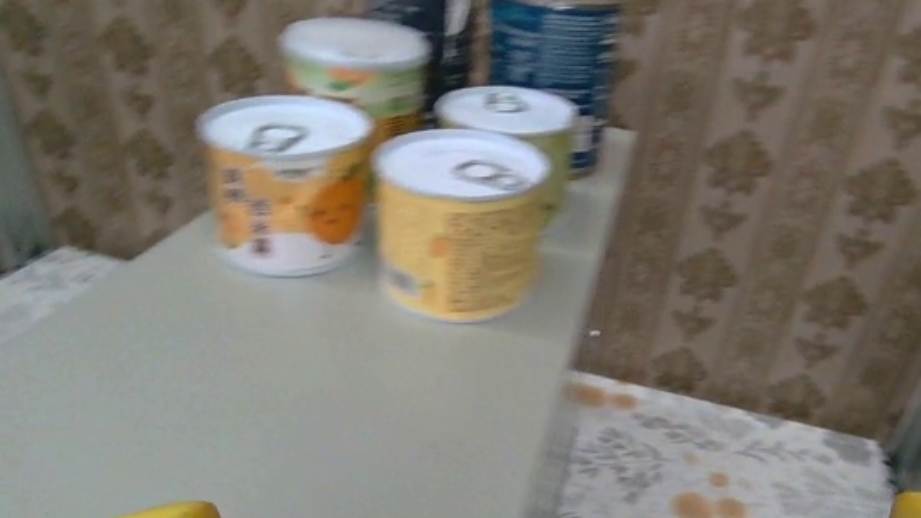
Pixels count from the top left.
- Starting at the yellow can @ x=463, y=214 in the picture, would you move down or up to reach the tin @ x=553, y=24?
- up
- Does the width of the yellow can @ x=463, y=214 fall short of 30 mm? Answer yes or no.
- no
